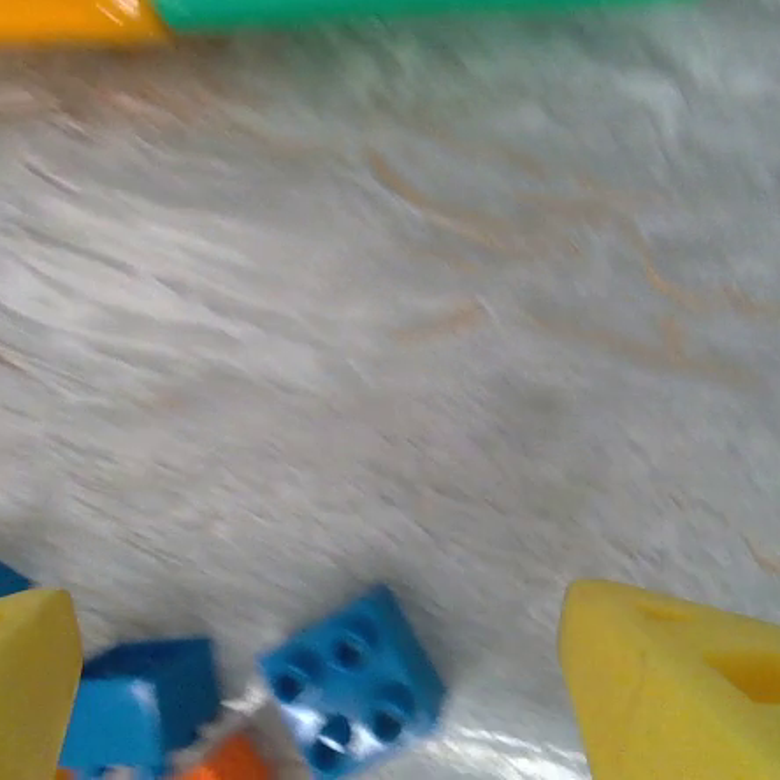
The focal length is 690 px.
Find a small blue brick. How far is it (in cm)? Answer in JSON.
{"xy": [357, 687], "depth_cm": 15.0}
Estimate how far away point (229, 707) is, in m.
0.179
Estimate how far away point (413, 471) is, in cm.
17.0
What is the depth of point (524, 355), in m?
0.165
